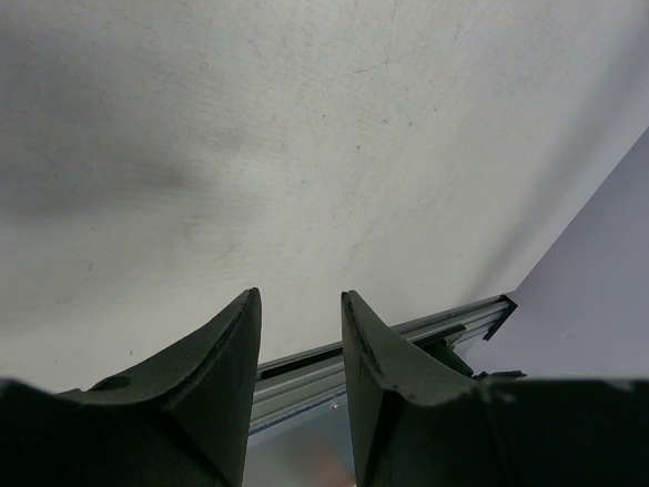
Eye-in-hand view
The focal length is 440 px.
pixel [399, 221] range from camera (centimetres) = 31.6
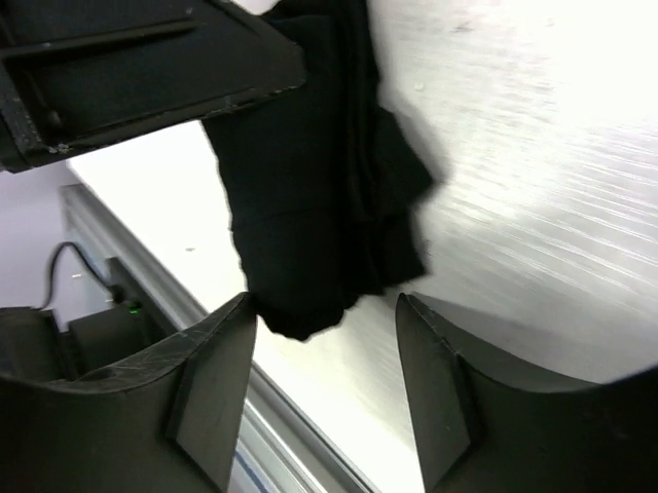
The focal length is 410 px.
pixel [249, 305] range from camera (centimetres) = 13.9
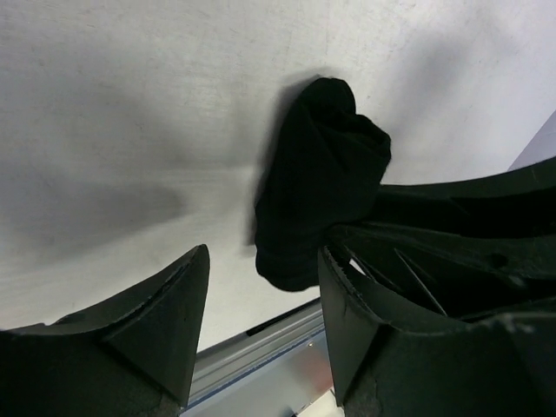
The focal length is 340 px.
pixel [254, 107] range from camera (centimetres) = 15.1
